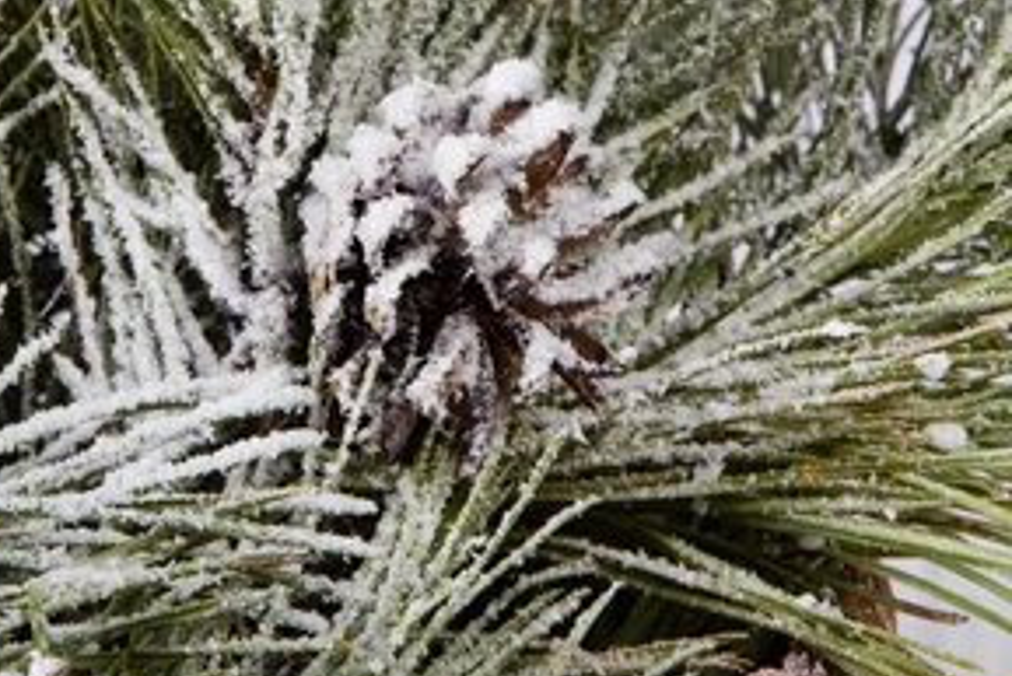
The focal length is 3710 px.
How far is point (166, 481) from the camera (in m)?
0.54
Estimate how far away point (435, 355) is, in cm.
55.2
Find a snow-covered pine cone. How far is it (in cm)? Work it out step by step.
Pixel: (463, 260)
Edges: (390, 457), (534, 68)
Apparent size = sqrt((534 - 390)**2 + (457 - 68)**2) = 415 px
Real size ~ 6.2 cm
Distance = focal length * real size / apparent size = 3710 * 6.2 / 415 = 55.4 cm
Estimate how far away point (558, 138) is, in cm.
54.7
